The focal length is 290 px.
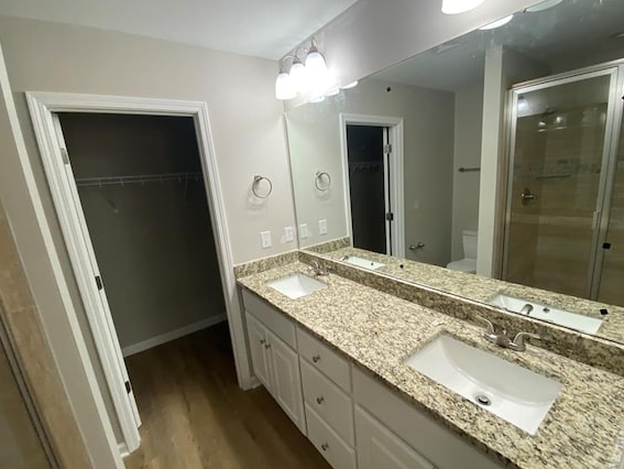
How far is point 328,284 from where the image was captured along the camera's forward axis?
1.89m

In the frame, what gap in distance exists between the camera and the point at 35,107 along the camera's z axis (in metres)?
1.47

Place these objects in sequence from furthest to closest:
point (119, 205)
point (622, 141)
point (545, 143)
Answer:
point (119, 205) > point (545, 143) > point (622, 141)

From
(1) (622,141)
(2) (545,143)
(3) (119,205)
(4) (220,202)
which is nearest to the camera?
(1) (622,141)

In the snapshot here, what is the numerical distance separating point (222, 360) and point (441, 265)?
215 cm

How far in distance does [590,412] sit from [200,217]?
3.22m

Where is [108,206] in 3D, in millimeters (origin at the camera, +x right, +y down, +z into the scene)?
(-1840, -247, 2744)

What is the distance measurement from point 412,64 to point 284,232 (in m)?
1.41

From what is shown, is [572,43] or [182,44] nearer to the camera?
[572,43]

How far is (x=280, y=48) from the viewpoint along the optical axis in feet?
6.29

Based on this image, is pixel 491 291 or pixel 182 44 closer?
pixel 491 291

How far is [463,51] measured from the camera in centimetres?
118

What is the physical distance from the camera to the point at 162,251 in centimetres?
303

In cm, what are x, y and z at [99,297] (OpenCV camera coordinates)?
(-123, 37, 175)

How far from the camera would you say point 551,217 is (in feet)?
3.49

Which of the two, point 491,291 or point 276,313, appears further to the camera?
point 276,313

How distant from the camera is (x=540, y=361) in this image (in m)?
0.95

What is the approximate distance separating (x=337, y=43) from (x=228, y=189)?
3.64 ft

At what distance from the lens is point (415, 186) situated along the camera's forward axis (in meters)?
1.61

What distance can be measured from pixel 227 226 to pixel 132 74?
38.8 inches

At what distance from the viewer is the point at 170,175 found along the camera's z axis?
9.77 ft

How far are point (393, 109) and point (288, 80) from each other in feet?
2.32

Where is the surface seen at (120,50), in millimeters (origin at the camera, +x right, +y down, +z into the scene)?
(-1015, -980, 1635)
